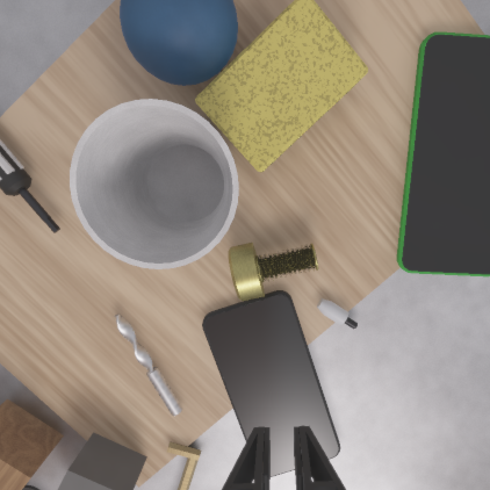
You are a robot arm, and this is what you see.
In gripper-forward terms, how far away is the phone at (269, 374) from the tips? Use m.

0.198

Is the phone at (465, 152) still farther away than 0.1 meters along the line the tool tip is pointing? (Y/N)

Y

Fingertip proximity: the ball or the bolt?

bolt

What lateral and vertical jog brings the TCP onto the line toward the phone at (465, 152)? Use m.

right by 0.128, up by 0.083

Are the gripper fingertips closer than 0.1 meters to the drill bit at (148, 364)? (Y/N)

N

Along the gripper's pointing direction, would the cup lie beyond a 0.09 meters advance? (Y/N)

Y

